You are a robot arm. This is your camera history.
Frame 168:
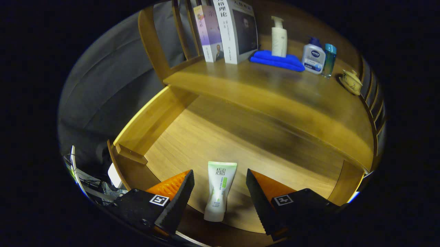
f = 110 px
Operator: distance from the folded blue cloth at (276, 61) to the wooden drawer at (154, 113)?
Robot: 33.2 cm.
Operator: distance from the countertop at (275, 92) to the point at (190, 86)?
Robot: 14.8 cm.
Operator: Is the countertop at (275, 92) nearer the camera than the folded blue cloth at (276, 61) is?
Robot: Yes.
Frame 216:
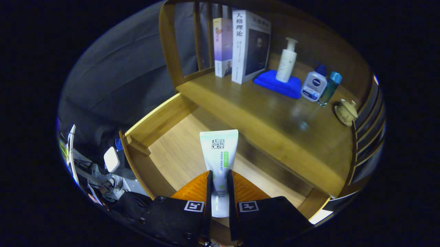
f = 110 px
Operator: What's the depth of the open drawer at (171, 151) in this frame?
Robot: 30.0 cm.
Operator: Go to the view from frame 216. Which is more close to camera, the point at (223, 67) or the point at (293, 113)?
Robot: The point at (293, 113).
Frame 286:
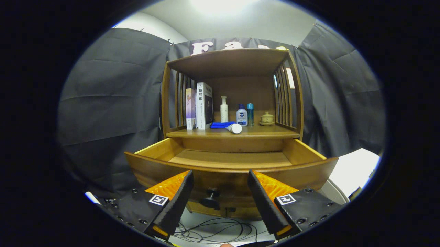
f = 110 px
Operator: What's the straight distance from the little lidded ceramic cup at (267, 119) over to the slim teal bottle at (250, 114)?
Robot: 9.6 cm.
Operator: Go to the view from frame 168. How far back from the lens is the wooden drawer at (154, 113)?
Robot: 23.8 cm.
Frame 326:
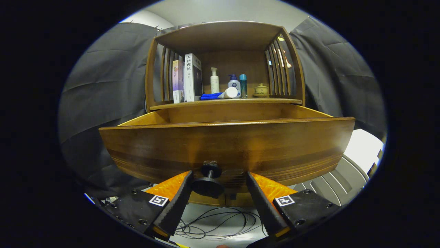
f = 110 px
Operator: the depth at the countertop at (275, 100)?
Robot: 30.7 cm.
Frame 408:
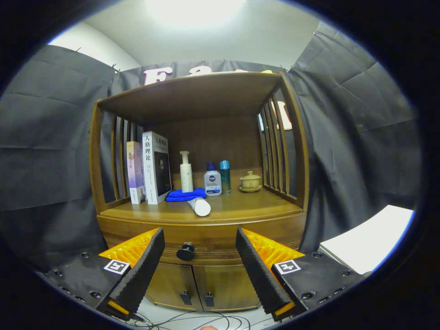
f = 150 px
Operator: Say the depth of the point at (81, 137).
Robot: 66.3 cm.
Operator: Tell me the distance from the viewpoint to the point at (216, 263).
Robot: 28.2 cm.
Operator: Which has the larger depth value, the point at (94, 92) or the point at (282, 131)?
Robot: The point at (94, 92).
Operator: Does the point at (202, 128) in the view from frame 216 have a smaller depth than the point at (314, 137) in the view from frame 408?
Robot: Yes.
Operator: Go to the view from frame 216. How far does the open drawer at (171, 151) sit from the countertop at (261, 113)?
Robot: 26.8 cm.
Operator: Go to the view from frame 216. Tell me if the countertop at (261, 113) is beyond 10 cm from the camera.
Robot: Yes.
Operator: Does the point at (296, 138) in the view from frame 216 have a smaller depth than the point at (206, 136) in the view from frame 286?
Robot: Yes.
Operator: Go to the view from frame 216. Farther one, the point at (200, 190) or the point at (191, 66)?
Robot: The point at (191, 66).
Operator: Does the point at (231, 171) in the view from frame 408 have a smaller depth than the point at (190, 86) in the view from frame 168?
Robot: No.
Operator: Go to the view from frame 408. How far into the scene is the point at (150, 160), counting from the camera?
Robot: 44.0 cm.
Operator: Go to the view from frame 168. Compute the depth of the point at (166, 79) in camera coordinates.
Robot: 23.3 cm.
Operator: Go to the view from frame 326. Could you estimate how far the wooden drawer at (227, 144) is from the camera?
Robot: 13.5 cm.
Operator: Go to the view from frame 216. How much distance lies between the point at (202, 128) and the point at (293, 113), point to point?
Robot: 26.4 cm.
